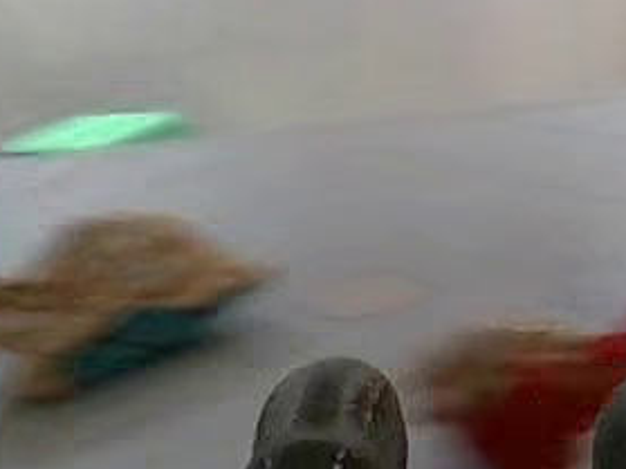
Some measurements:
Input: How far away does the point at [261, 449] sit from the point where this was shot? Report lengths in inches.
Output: 3.2in.
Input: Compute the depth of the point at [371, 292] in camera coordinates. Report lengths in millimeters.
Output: 444mm.
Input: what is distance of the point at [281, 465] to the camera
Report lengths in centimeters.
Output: 7.5cm.
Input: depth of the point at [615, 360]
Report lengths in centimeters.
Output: 27.1cm.
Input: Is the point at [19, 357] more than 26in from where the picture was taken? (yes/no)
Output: No.
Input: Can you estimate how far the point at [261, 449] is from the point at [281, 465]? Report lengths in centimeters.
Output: 0.7cm.
